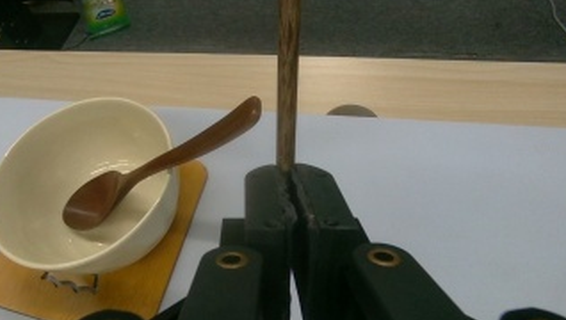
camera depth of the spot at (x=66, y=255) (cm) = 24.9
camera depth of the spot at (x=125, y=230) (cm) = 27.2
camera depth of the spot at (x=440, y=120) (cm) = 33.8
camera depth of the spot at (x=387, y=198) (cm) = 27.9
